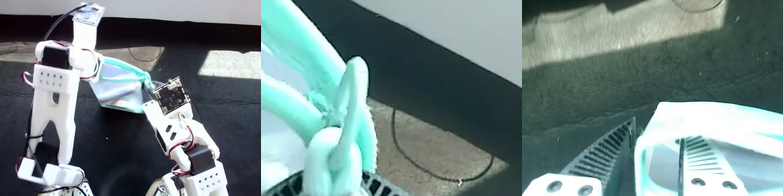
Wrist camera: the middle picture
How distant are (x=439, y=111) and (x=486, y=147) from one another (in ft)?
0.187

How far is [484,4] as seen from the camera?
1.505 ft

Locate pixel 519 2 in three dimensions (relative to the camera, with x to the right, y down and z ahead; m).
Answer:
(0.119, -0.089, 0.444)

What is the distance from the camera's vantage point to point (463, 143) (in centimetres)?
44.8

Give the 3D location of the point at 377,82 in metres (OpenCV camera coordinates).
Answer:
(-0.014, -0.016, 0.475)

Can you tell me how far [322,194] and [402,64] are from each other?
40.5cm

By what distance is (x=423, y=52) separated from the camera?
1.747ft

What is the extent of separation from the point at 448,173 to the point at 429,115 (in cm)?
6.8

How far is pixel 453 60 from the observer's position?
1.759 ft

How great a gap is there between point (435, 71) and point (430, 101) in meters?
0.051

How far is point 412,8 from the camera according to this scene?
0.492 m

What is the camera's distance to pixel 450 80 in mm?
512

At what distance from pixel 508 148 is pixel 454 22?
0.137m

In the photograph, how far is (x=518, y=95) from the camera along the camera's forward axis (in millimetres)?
524

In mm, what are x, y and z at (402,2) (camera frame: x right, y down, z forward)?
(11, -101, 493)

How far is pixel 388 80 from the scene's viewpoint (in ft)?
1.586

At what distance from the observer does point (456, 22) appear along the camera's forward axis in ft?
1.582
